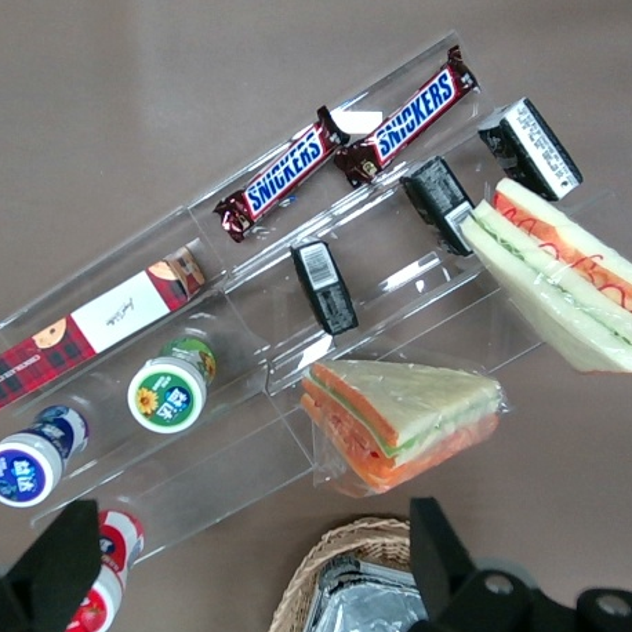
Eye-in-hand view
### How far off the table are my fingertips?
15.5 inches

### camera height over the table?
21.1 inches

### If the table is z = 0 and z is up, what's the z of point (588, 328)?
9.2 inches

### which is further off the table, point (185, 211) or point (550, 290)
Point (550, 290)

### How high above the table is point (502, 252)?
7.0 inches

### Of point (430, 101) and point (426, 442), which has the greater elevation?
Point (426, 442)

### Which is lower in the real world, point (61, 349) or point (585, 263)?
Point (61, 349)

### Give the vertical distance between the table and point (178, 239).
0.0 inches

